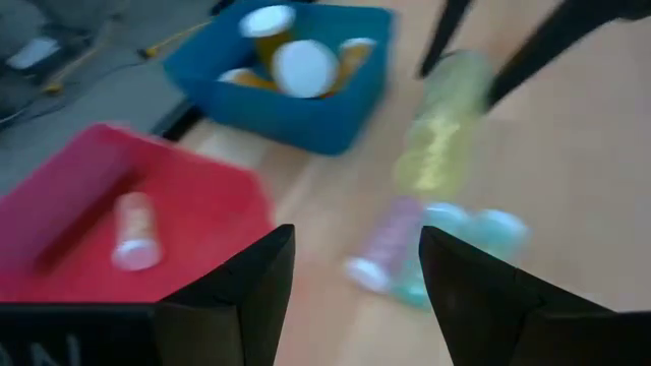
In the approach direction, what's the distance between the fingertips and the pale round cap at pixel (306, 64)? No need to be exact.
19 cm
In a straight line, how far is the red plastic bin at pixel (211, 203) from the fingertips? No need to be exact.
20 cm
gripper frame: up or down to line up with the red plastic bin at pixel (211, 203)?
down
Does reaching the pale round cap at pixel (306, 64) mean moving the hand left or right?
left
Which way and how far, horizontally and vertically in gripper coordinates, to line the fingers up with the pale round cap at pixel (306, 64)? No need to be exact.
left: 3 cm, then up: 6 cm
